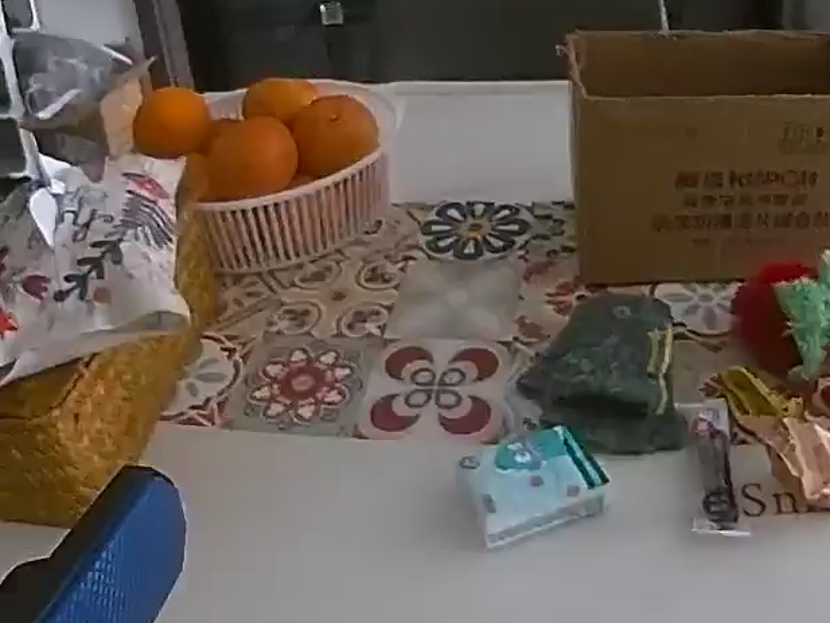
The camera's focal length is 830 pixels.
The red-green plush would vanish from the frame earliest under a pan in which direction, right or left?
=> Left
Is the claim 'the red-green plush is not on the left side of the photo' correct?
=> Yes
